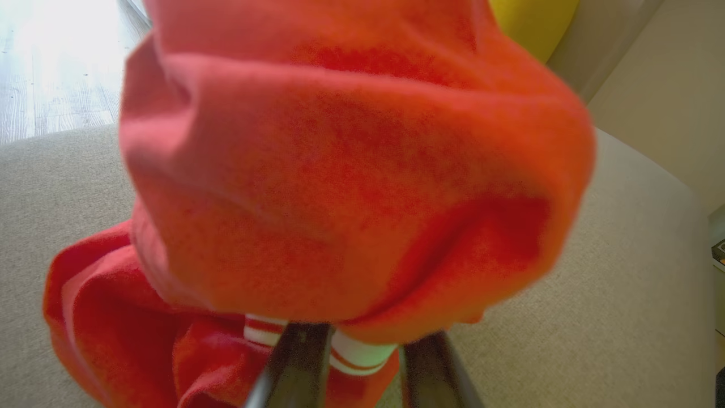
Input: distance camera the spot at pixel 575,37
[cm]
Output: 75.4 cm.
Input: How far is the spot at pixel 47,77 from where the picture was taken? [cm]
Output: 91.3 cm.
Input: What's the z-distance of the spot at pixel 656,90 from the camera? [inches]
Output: 32.7 in.
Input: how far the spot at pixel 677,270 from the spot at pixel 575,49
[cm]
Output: 78.7 cm.
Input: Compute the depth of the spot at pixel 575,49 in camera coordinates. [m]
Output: 0.770 m.
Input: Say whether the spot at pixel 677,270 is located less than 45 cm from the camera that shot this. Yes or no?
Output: Yes.
